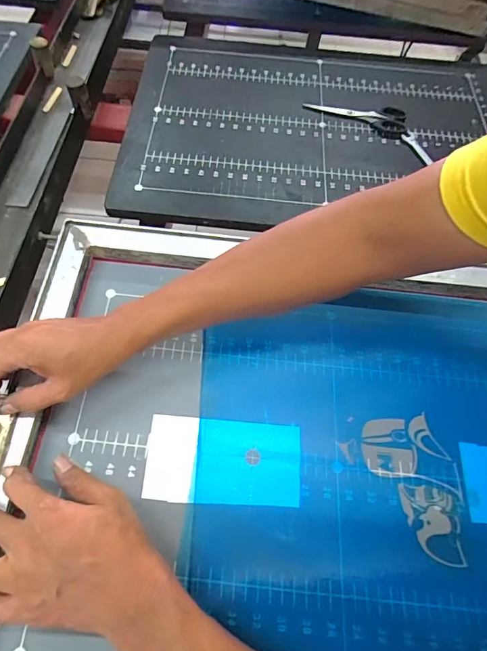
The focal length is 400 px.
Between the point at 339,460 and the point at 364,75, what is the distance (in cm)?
61.8

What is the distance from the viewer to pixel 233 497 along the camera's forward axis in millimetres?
372

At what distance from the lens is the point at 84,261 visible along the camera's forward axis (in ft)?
1.44

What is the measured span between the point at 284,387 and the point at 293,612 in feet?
0.61

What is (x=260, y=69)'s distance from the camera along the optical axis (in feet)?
2.15

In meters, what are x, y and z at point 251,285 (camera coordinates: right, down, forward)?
(0.005, -0.035, 0.343)

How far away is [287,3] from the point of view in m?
0.71

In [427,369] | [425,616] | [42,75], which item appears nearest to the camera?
[425,616]

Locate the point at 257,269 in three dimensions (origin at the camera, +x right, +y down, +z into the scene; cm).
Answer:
(1.1, -4.8, 34.0)

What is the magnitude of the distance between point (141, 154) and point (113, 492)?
443 mm

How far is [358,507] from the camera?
1.246ft

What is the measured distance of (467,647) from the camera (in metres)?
0.35

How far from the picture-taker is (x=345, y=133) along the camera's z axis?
1.983ft

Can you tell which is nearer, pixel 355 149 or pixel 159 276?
pixel 159 276

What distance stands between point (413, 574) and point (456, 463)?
108mm

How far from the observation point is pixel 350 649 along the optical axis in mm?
336

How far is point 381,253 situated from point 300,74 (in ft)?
1.59

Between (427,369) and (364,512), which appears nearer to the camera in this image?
(364,512)

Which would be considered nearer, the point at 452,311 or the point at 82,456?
the point at 82,456

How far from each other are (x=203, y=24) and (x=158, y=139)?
0.35 metres

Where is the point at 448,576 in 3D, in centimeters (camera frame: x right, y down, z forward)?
(17.2, 21.1, 36.7)

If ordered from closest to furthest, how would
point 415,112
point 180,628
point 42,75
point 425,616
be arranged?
1. point 180,628
2. point 425,616
3. point 42,75
4. point 415,112

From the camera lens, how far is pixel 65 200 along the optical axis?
1645mm
